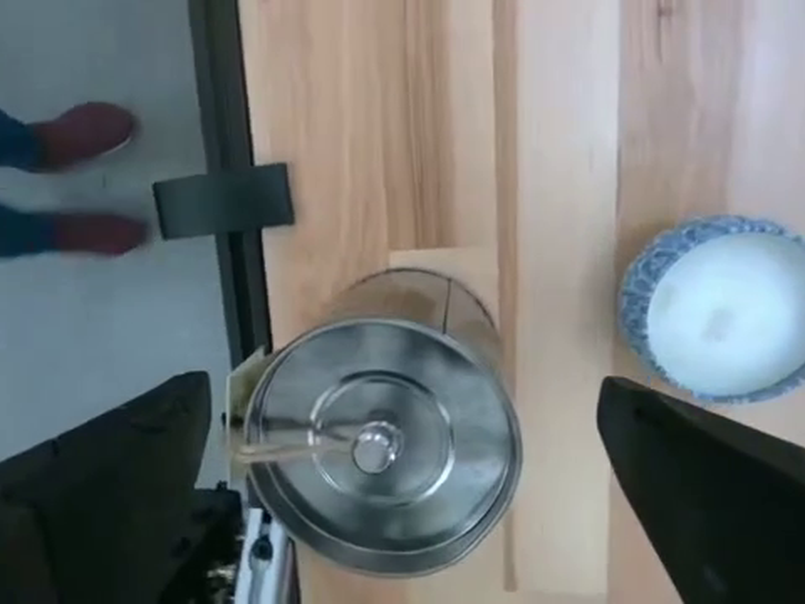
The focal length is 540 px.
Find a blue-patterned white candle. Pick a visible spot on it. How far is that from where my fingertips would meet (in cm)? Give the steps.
Where the fingertips would meet: pixel (407, 396), depth ≈ 10.9 cm
Blue-patterned white candle: pixel (735, 311), depth ≈ 18.1 cm
Forward = object depth − fingertip depth = 18.1 − 10.9 = 7.2 cm
Right of the fingertips ≈ 11.7 cm
Down from the fingertips ≈ -1.6 cm
Straight-line distance = √(forward² + right² + down²) = √(7.2² + 11.7² + (-1.6)²) = 13.8 cm
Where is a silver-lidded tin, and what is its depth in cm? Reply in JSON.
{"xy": [381, 445], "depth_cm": 15.0}
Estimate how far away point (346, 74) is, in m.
0.211
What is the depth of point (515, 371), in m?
0.223
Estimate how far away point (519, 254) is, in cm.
21.3
